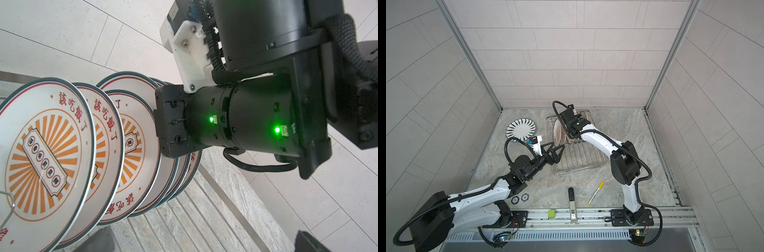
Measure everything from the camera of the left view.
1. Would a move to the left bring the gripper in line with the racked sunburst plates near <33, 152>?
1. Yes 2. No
1
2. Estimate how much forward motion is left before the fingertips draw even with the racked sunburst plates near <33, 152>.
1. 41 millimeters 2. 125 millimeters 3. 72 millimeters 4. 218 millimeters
2
